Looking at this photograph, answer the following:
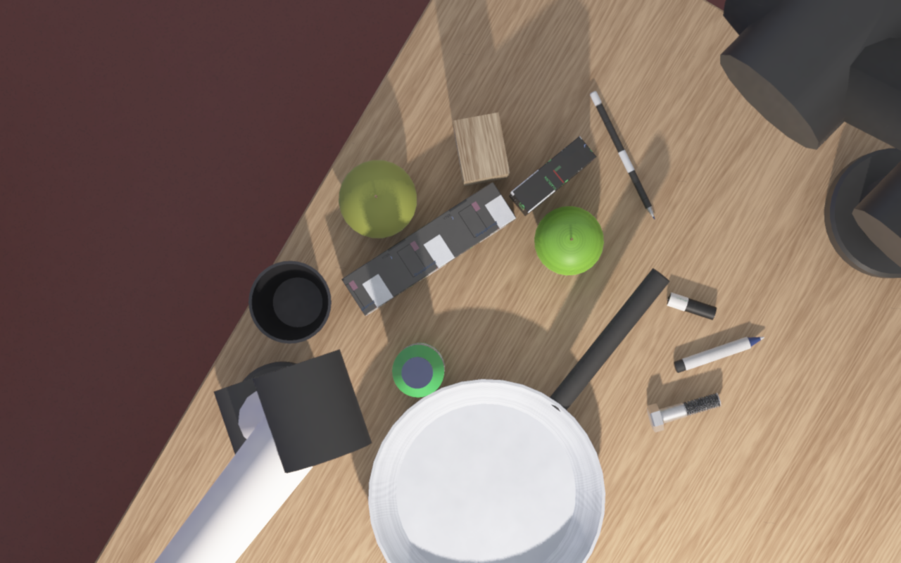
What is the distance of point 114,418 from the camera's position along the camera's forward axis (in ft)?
7.694

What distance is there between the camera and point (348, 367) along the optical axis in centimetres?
173.6

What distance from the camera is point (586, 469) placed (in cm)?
170.7

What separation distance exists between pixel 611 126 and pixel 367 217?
0.276m

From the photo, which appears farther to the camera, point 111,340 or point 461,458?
point 111,340

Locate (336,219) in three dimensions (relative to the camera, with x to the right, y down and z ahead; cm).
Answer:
(-11.9, -6.4, 173.8)

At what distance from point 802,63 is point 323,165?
1.225 m

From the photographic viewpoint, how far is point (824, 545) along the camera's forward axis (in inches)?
68.23

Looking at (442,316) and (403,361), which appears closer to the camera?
(403,361)

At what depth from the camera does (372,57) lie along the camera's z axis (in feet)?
7.717

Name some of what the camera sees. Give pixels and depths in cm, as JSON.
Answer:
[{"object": "pan", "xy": [498, 467], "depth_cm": 173.0}, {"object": "battery", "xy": [691, 306], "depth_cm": 172.2}]

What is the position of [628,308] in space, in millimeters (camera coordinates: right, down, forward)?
(178, 27, 1671)

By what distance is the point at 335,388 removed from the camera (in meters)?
1.310

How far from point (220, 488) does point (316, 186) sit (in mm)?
998

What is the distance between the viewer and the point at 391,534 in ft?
5.607

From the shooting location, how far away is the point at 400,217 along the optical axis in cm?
167.7

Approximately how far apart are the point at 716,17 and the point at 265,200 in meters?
0.829
